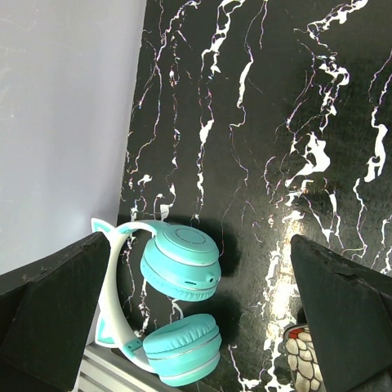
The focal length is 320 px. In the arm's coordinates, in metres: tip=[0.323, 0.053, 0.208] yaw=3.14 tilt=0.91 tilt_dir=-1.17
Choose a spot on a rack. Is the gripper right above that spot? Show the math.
Rack: pixel (95, 377)
Spot straight below the gripper: (288, 210)
Offset right in the image ≈ -0.280 m
Offset up in the image ≈ -0.265 m
Image right, in the arm's axes = (cos(yaw), sin(yaw)) = (cos(3.14), sin(3.14)) = (-1.000, 0.002)
Image up, in the arm's axes = (-sin(yaw), cos(yaw)) = (-0.002, -1.000)
Move = offset right * image right + offset up * image up = -0.280 * (-1.000, 0.002) + (-0.265) * (-0.002, -1.000) = (0.281, 0.264) m
New position = tip + move = (0.323, 0.053) + (0.281, 0.264) = (0.604, 0.317) m
Distance to move = sqrt(0.281^2 + 0.264^2) = 0.386 m
Lined up (within 0.02 m)? 0.386 >= 0.02, so no
